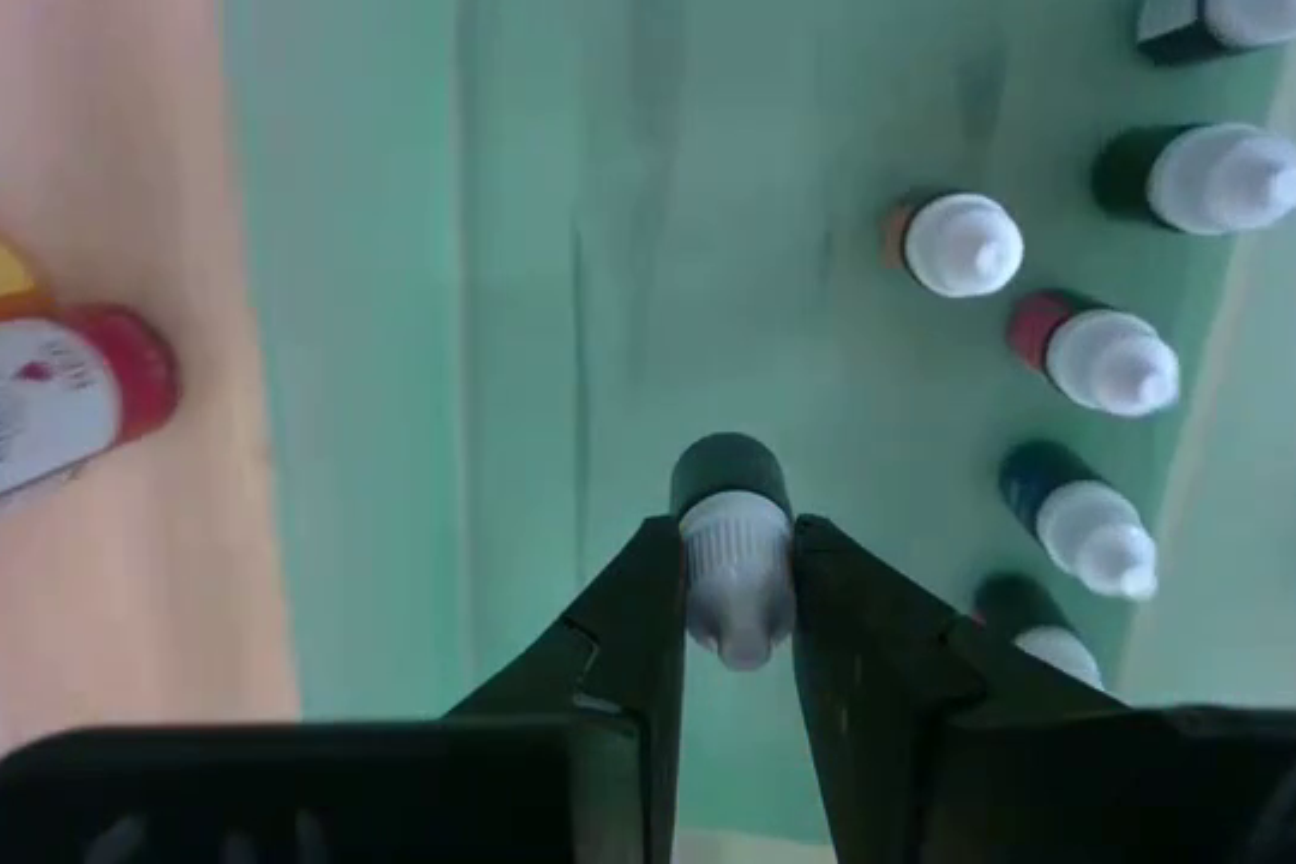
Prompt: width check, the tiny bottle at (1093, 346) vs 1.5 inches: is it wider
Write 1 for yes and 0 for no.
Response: 0

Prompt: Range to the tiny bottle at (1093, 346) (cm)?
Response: The depth is 13.6 centimetres.

